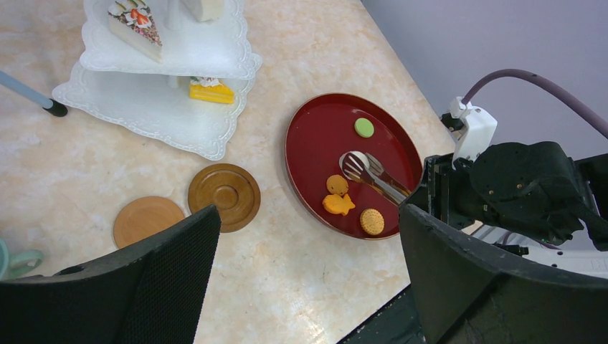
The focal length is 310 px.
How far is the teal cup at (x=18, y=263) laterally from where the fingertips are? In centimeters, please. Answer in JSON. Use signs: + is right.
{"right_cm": -30}

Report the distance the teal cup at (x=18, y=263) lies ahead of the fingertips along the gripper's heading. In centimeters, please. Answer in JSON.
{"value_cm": 5}

